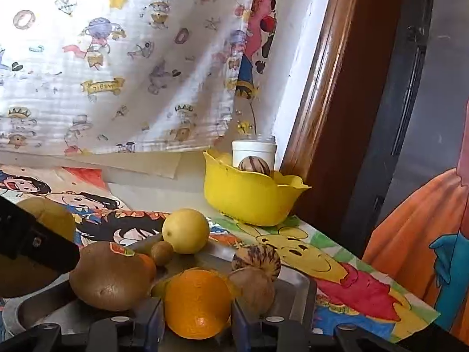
Suppose a tracker confused the two and placed the yellow fruit at (185,229) at the brown kiwi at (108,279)'s location. In the image, is its error toward the left or right?
left
Would a gripper nudging the brown kiwi straight to the image's vertical midline push it right or left?
right
